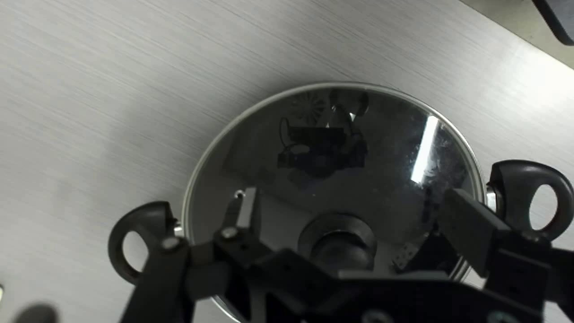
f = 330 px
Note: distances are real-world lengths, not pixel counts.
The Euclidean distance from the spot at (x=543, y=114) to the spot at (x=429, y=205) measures 0.200 m.
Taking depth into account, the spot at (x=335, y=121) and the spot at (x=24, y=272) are 0.453 m apart.
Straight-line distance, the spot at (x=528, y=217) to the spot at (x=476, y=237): 0.186 m.
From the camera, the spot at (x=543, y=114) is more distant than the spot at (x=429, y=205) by 0.085 m.
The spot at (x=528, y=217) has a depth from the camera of 0.272 m.
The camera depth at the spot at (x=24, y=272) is 0.432 m.
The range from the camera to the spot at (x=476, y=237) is 0.132 m.
